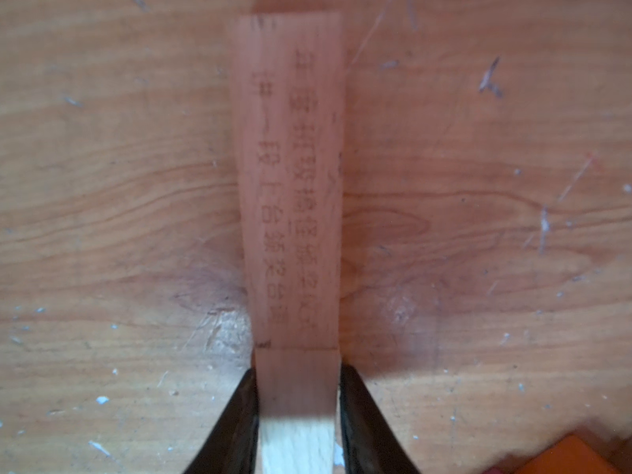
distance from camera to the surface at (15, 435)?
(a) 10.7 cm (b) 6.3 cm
a
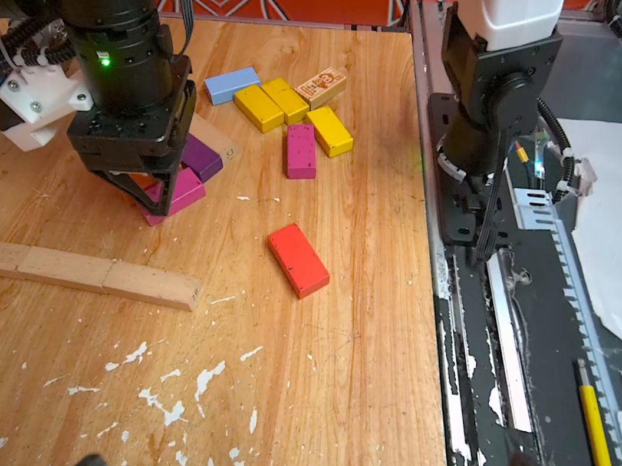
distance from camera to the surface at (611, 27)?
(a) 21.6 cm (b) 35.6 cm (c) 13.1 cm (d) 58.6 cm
d
